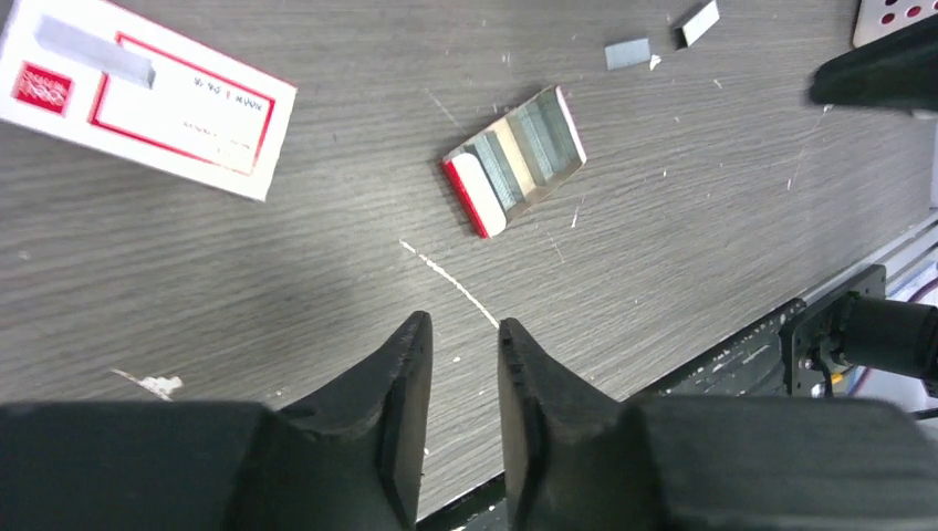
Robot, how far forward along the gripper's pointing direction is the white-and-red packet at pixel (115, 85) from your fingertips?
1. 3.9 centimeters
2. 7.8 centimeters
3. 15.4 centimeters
1.

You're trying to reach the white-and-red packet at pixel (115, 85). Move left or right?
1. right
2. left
2.

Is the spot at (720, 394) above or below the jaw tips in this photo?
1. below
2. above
1.

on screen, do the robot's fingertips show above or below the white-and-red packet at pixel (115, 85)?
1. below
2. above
1.

